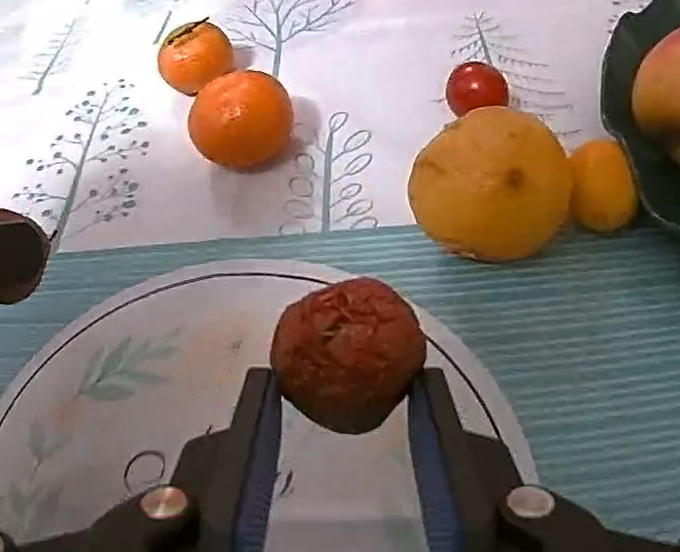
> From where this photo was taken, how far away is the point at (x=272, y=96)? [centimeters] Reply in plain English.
I'd estimate 24.6 centimeters.
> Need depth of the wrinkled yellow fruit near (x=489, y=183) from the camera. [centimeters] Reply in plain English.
It's about 18.2 centimeters away.
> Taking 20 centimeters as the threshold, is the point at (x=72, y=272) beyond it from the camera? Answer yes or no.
yes
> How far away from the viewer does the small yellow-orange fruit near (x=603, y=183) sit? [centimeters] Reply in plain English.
The depth is 19.6 centimeters.
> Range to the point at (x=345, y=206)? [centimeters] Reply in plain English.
Depth: 24.4 centimeters.
